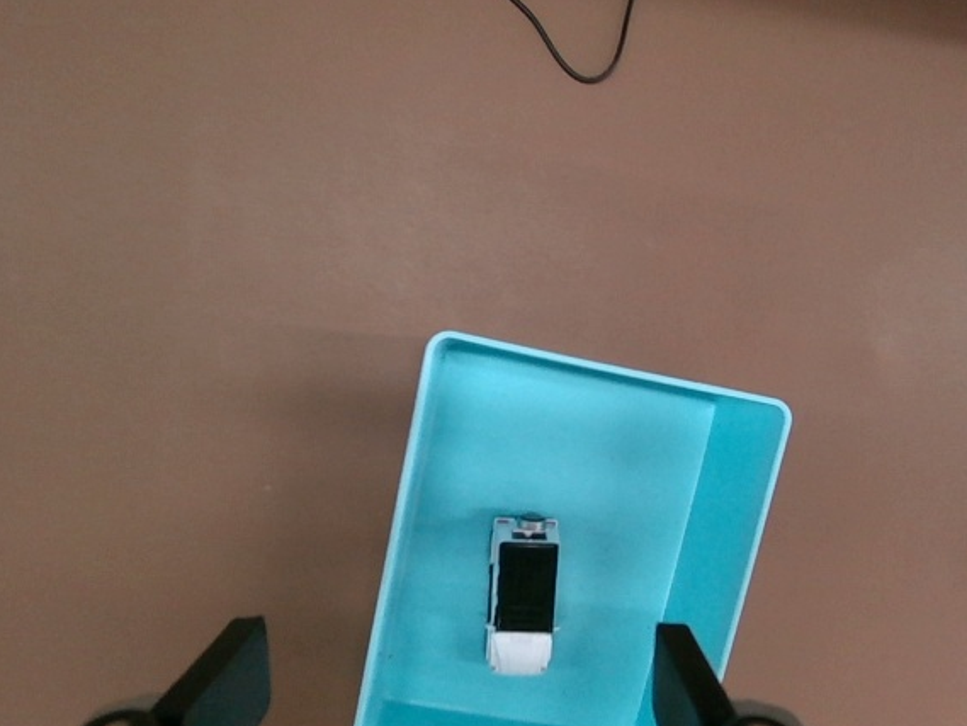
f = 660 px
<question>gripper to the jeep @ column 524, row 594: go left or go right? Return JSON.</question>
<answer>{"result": "right"}</answer>
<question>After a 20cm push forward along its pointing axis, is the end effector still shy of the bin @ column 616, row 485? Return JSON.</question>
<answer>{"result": true}</answer>
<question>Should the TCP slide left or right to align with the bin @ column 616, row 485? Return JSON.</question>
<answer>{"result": "right"}</answer>
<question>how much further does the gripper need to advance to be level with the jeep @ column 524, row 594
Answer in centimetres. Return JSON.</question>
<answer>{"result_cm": 30.2}</answer>
